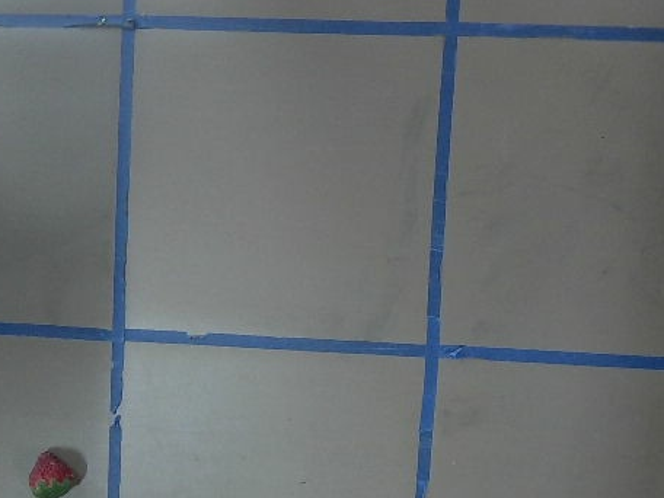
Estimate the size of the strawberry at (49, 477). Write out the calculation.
True size ≈ 3.3 cm
Edge pixels: (35, 463), (65, 493)
Size in pixels = √((65 - 35)² + (493 - 463)²) = 42 px
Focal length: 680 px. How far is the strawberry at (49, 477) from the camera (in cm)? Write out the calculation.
Distance from the camera = focal length · true size / size in pixels = 680 · 3.3 / 42 = 53.4 cm
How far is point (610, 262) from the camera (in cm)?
50.3
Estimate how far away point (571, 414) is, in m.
0.514
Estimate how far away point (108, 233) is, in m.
0.525
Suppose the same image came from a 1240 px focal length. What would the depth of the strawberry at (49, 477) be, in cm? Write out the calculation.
Distance from the camera = focal length · true size / size in pixels = 1240 · 3.3 / 42 = 97.4 cm
